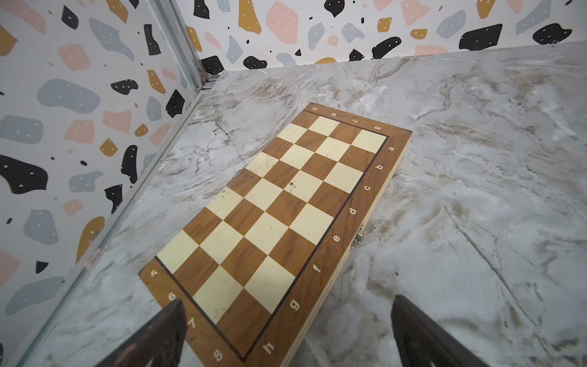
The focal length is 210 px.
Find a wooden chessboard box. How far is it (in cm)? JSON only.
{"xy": [279, 206], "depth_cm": 17.1}
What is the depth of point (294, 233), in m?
0.155
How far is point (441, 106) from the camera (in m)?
0.264
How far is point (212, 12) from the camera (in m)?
0.370
